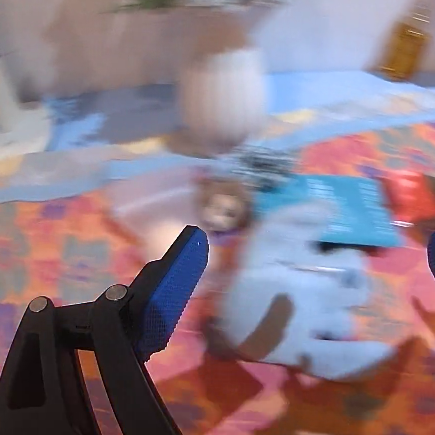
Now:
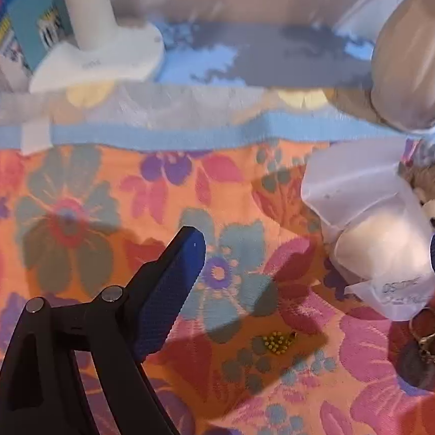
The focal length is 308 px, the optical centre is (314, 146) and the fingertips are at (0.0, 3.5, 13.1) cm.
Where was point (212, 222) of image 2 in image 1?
[80, 241]
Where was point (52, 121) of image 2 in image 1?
out of view
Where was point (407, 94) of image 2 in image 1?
[206, 130]
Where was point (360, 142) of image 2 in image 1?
[157, 172]
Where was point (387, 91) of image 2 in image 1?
[196, 130]
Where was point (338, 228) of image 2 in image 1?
[147, 236]
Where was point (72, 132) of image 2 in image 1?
[0, 194]
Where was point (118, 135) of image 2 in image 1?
[26, 192]
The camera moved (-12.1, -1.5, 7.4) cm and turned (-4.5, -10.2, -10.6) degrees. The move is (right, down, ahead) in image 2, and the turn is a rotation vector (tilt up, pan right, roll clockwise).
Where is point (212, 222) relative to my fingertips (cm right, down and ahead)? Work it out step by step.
In image 1: (80, 241)
Lens distortion: too large to triangulate
Estimated depth ≈ 17.7 cm
Right of the camera ≈ -6.3 cm
Down from the camera ≈ 4.7 cm
From the fingertips = (right, down, depth) − fingertips = (-6.3, 4.7, 17.7) − (0.0, 3.5, 13.1) = (-6.3, 1.2, 4.6) cm
Between the fingers? no
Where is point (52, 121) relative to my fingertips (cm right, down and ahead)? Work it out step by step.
In image 1: out of view, so can't triangulate
Estimated depth ≈ 18.5 cm
Right of the camera ≈ -21.8 cm
Down from the camera ≈ -2.0 cm
From the fingertips = (right, down, depth) − fingertips = (-21.8, -2.0, 18.5) − (0.0, 3.5, 13.1) = (-21.8, -5.5, 5.4) cm
Between the fingers? no
